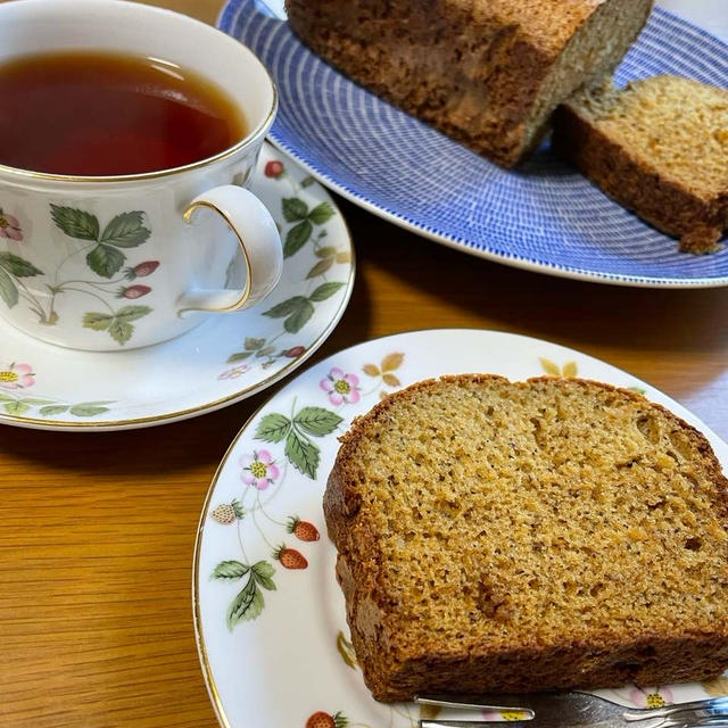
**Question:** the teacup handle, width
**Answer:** Best guess: 2.9 centimetres.

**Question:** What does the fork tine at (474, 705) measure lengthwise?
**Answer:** Probably 3.1 centimetres.

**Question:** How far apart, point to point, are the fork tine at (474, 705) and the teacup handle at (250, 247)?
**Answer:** Around 13.6 centimetres, point to point.

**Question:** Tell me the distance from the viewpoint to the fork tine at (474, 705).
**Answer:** 29.4 centimetres from the camera.

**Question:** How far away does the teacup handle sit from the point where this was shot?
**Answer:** The camera is 32.3 centimetres from the teacup handle.

